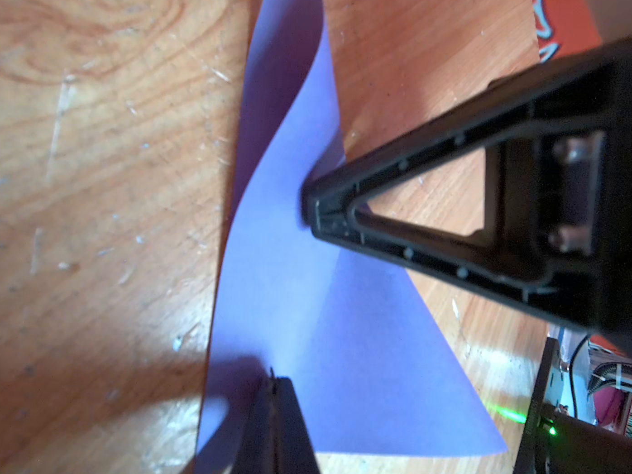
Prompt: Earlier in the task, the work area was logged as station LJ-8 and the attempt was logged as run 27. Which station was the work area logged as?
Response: The work area was logged as station LJ-8.

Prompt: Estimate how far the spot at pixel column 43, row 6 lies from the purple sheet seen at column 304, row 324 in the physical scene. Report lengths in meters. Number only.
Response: 0.105

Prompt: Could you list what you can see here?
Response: I can see a curled purple sheet, a wooden surface, black gripper parts, a bit of something red in the top corner, and some wires and a green light at the lower right.

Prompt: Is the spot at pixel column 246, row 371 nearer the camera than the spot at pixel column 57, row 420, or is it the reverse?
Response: spot at pixel column 57, row 420

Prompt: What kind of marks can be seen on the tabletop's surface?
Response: The surface has wood grain along with pale scratches and scuffs.

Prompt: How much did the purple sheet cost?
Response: I can't tell what it cost from the photo.

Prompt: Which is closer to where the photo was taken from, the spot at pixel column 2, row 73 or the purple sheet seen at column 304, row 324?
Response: spot at pixel column 2, row 73

